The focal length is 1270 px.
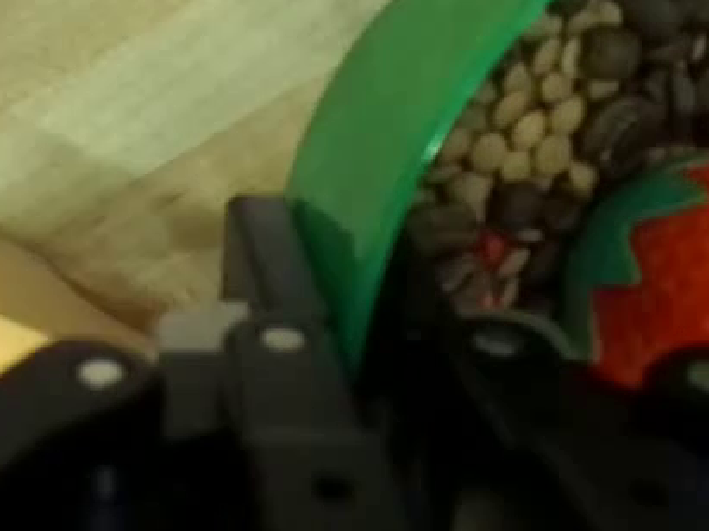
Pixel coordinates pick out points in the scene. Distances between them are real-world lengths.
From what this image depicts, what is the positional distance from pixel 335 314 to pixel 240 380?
0.084 ft

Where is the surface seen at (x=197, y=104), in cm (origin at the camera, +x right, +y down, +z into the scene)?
(-3.0, -3.1, 24.0)

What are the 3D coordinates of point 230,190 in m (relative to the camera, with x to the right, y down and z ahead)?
(-0.025, -0.015, 0.252)

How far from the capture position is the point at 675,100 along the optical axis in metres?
0.191

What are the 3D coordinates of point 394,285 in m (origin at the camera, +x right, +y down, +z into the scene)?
(0.004, 0.002, 0.148)

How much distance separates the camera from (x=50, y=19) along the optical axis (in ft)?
0.724

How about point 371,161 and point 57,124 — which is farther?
point 57,124

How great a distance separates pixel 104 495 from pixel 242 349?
2.0 centimetres

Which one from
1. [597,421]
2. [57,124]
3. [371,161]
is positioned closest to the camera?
[597,421]

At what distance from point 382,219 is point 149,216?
0.381 feet

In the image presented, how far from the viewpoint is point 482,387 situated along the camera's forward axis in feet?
0.413

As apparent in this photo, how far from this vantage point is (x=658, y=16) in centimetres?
18.4

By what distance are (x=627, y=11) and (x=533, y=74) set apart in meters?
0.015

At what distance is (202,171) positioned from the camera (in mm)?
248

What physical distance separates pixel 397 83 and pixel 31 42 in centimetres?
9.6

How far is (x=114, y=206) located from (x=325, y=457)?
0.488 ft

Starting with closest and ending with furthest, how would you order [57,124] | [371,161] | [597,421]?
[597,421], [371,161], [57,124]

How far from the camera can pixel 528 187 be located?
188 millimetres

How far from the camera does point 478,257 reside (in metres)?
0.190

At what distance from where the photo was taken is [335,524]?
0.314ft

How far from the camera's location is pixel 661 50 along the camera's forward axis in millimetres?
189

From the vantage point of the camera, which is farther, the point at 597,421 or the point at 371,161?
the point at 371,161
